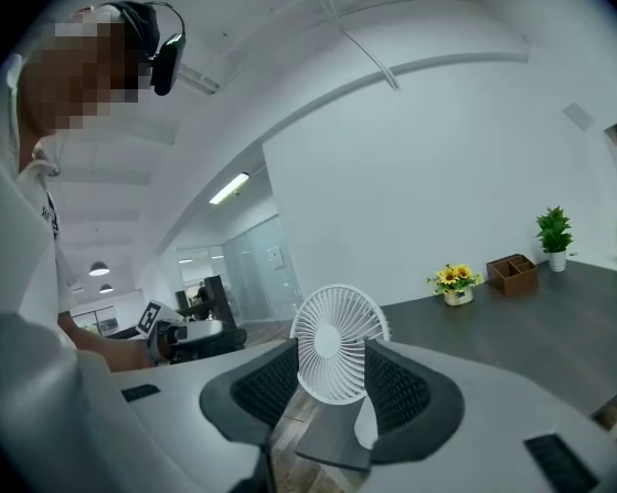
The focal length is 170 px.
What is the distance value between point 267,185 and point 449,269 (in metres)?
3.281

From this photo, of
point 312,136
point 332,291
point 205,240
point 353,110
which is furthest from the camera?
point 205,240

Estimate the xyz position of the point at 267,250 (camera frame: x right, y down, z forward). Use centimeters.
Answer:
(-87.9, 9.1, 358.8)

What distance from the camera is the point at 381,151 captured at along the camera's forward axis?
81.4 cm

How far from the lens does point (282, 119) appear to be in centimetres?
107.5

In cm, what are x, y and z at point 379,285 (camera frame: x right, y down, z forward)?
(38.7, 21.1, 85.5)

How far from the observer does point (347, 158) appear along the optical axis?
911 millimetres

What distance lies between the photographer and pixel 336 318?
193 mm

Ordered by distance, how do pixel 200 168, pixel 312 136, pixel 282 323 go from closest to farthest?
pixel 312 136 → pixel 200 168 → pixel 282 323

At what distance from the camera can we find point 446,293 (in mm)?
534

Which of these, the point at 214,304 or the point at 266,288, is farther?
the point at 266,288

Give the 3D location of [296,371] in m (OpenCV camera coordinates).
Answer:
(-0.009, 0.078, 0.090)

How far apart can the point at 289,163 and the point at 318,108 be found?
43.7 cm

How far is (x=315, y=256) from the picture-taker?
3.425 ft

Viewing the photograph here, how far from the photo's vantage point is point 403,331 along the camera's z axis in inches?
21.18

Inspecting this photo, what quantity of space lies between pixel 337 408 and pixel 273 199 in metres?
3.361

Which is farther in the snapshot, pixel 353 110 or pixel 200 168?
pixel 200 168

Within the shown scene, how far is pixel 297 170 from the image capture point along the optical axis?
1078mm

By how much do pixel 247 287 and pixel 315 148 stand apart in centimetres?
373.0

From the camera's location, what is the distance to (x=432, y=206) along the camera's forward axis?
2.312 ft

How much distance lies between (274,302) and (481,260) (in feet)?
11.996

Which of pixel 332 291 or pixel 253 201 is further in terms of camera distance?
pixel 253 201

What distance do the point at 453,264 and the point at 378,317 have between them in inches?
31.94
